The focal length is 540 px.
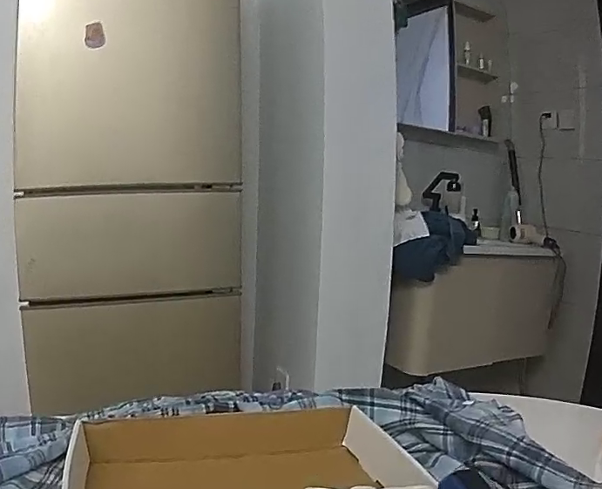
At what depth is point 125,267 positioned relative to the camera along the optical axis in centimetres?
115.9

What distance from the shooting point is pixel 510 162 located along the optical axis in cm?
232.0

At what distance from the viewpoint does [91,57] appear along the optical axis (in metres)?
1.079

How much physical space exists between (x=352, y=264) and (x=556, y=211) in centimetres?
114.9

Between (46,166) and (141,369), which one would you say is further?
(141,369)

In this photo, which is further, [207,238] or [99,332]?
[207,238]

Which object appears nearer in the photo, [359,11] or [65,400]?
[65,400]

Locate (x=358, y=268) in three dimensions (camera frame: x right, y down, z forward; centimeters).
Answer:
(16.4, 6.7, 152.4)

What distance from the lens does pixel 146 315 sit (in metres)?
1.189

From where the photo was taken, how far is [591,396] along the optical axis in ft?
6.331

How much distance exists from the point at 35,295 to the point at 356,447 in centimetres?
90.2

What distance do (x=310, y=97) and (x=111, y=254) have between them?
72.8 centimetres

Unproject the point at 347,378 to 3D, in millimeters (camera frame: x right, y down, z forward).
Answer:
(142, 393, 1552)

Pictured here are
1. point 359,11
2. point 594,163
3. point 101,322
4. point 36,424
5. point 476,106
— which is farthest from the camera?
point 476,106

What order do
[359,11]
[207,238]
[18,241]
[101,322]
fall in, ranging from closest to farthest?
[18,241] < [101,322] < [207,238] < [359,11]

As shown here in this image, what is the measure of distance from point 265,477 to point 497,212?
7.044ft

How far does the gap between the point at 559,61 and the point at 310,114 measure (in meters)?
1.307

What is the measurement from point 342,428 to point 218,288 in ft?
2.743

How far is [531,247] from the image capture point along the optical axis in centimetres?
188.9

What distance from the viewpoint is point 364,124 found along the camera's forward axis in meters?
1.490

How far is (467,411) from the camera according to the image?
1.524 ft

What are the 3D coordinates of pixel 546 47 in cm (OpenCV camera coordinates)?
(111.2, -89.3, 209.9)

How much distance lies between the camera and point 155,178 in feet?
3.842
